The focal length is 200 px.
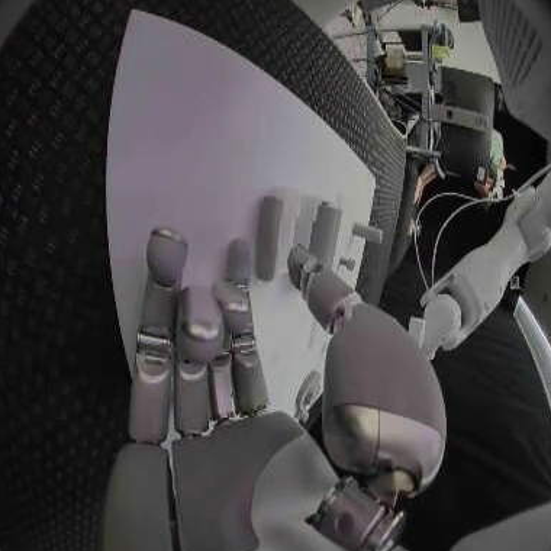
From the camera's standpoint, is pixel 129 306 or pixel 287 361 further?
pixel 287 361

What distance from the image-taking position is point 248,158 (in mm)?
126

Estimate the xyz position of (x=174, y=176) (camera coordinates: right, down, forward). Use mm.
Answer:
(-53, -44, 93)

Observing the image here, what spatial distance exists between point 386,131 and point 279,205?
370mm

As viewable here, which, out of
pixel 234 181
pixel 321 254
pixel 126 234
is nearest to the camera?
pixel 126 234

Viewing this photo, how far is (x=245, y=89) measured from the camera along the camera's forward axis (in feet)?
0.359

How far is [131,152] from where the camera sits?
0.238ft

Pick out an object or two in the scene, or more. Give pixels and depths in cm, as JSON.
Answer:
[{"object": "block", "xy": [276, 234], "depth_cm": 15.0}]

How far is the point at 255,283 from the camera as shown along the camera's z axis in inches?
6.22

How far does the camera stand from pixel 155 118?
0.252 ft

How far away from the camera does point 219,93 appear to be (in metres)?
0.098

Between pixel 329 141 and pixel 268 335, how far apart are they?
0.177 metres

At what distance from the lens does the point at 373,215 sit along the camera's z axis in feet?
1.203

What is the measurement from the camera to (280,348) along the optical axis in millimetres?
212

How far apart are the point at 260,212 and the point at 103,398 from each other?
0.149m

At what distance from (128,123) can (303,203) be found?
138 mm

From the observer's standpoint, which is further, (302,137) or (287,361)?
(287,361)

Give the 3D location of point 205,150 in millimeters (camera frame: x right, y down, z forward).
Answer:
(-40, -59, 102)
